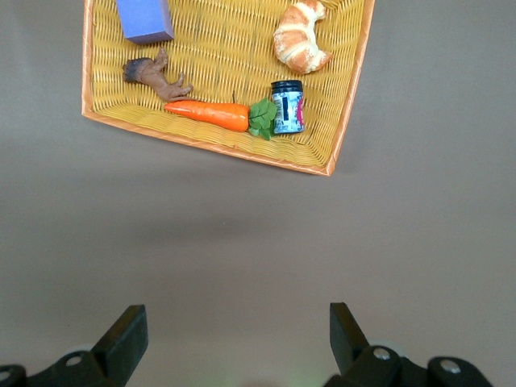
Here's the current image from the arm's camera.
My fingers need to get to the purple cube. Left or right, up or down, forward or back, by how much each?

15 centimetres left / 27 centimetres up / 30 centimetres forward

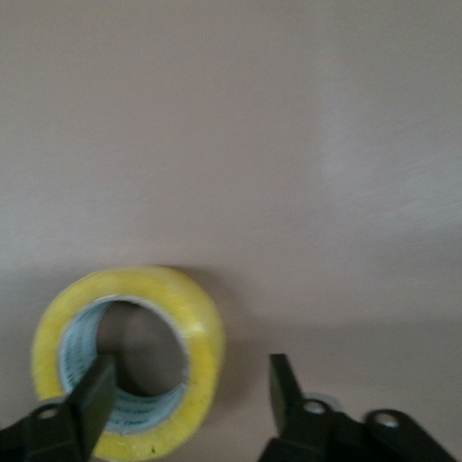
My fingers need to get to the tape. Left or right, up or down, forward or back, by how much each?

3 centimetres left / 4 centimetres down / 2 centimetres forward

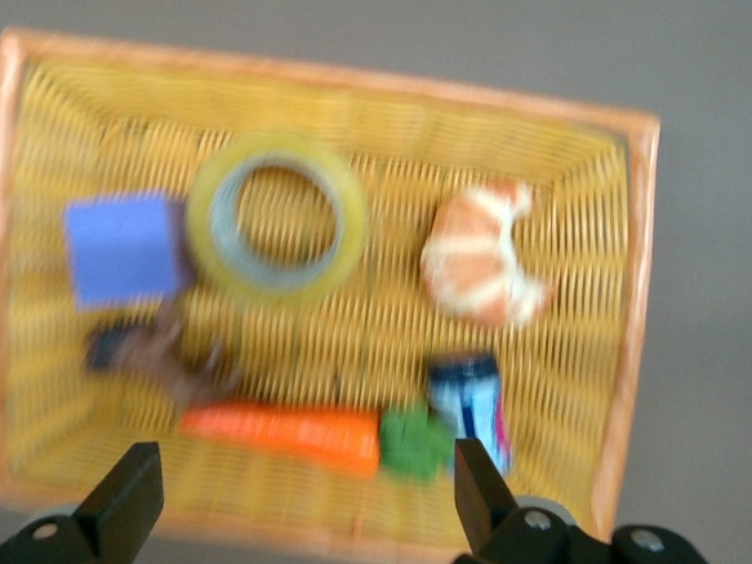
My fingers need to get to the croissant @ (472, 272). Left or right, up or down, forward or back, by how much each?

9 centimetres right / 4 centimetres up / 15 centimetres forward

